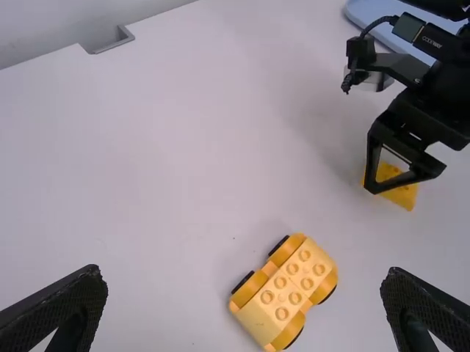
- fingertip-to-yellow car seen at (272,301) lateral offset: 2.3 centimeters to the right
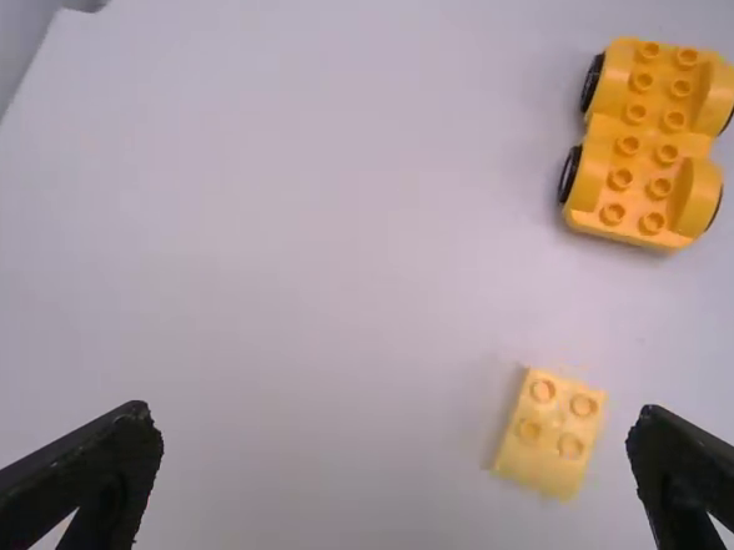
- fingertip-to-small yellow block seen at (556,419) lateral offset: 6.5 centimeters to the right
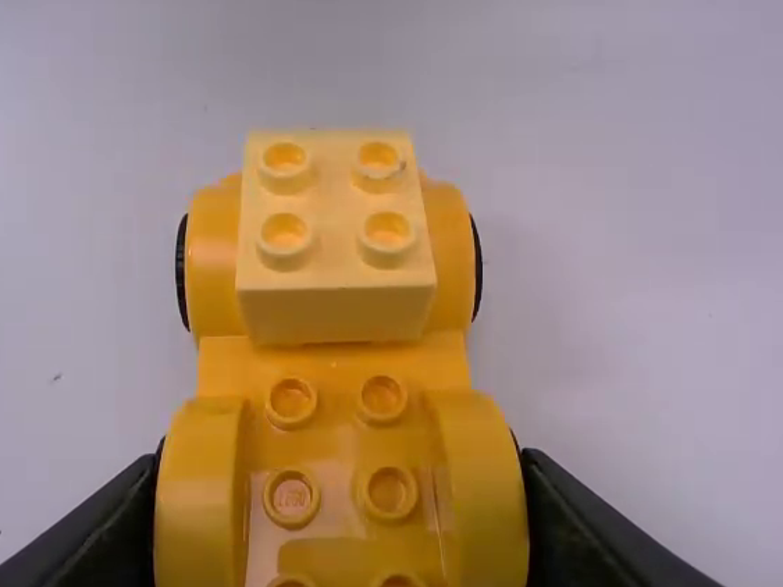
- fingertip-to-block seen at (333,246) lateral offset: 0.2 centimeters to the left
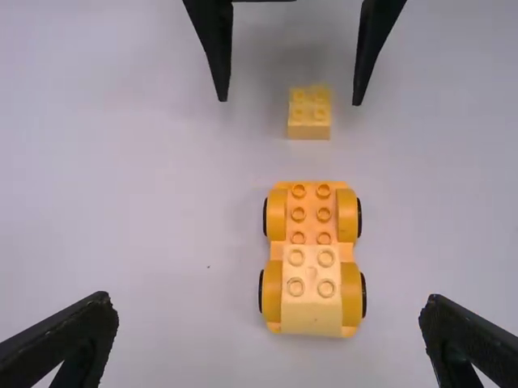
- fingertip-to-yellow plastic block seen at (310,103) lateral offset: 3.3 centimeters to the right
